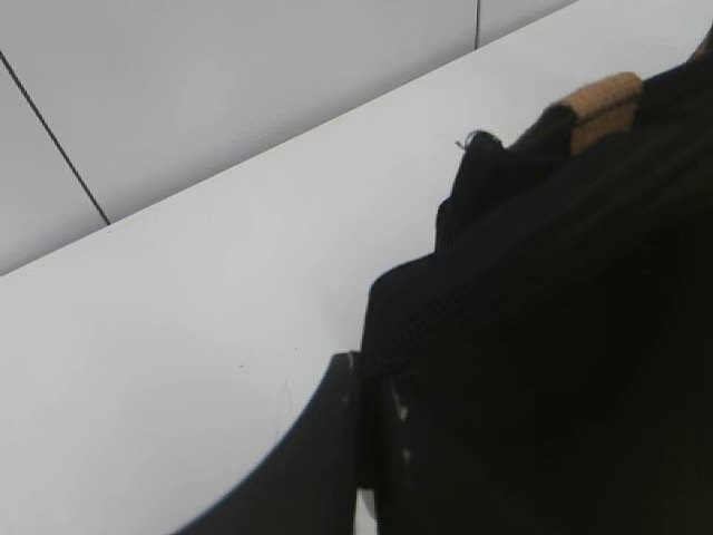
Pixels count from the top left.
Given 43 mm, is point (273, 469) nearer the camera than that? (Y/N)
Answer:
N
Given 30 mm, is point (464, 498) nearer the camera than that? (Y/N)
Answer:
N
Given 30 mm, is point (411, 518) nearer the camera than that? (Y/N)
Answer:
N
Given 200 mm, is point (449, 466) nearer the camera than that? (Y/N)
Answer:
Y
Given 31 mm, is point (391, 489) nearer the camera than that? (Y/N)
Answer:
N
